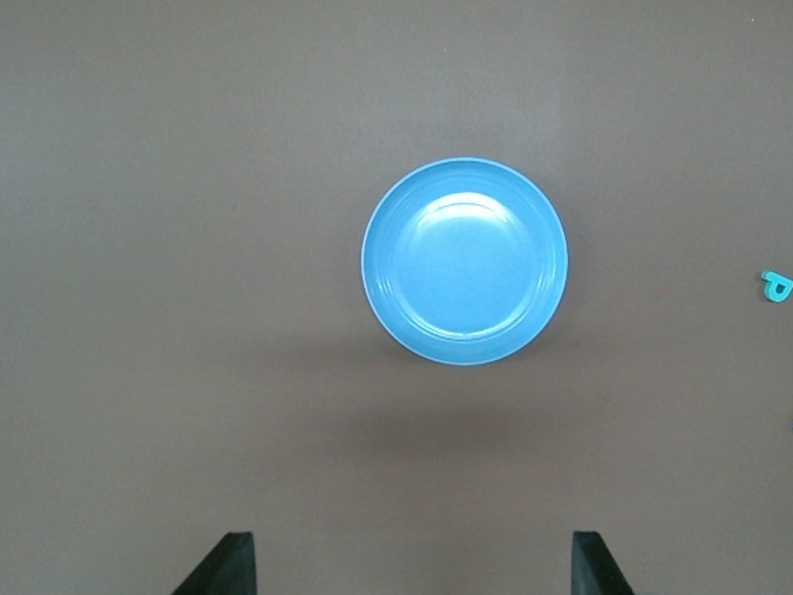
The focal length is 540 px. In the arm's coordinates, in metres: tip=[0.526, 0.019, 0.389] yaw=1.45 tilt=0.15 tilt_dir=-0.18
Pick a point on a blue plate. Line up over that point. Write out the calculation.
Blue plate: at (465, 262)
Going straight down, the gripper lands at: (441, 309)
Error right in the picture ≈ 0.025 m
Error up in the picture ≈ 0.046 m
Picture right, in the arm's axes = (cos(yaw), sin(yaw)) = (cos(1.45), sin(1.45)) = (0.121, 0.993)
Picture up, in the arm's axes = (-sin(yaw), cos(yaw)) = (-0.993, 0.121)
Move = error right · picture right + error up · picture up = 0.025 · (0.121, 0.993) + 0.046 · (-0.993, 0.121) = (-0.043, 0.030) m
New position = tip + move = (0.526, 0.019) + (-0.043, 0.030) = (0.483, 0.049) m
Length of the move = √((-0.043)² + 0.030²) = 0.052 m
Lined up to begin with (within 0.02 m)? 0.052 ≥ 0.02, so no
